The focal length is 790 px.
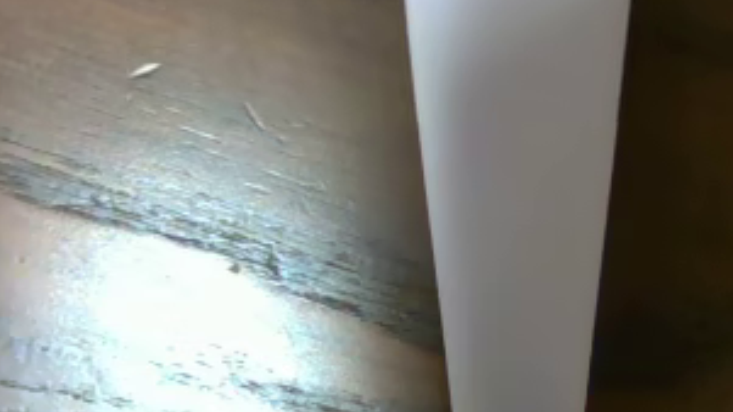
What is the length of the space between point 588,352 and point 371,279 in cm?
2.5

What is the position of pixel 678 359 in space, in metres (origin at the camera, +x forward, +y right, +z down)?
(0.083, 0.035, 0.017)

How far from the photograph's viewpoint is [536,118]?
7.7cm

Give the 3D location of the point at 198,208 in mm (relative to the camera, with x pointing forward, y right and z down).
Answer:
(88, -17, 0)

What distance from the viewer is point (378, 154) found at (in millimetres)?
83

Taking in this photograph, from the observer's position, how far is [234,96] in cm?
8.4

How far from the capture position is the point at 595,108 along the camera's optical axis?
0.076 m

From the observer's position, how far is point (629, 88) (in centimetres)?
7.5

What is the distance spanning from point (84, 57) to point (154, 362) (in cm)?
3.4

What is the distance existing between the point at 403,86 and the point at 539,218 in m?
0.019

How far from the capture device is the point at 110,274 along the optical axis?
0.304 feet

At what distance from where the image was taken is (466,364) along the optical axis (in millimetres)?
86

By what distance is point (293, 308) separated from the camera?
9.0cm

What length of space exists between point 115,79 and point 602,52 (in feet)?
0.159

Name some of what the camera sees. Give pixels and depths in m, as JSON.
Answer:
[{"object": "flat white utensil handle", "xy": [510, 127], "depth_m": 0.078}]
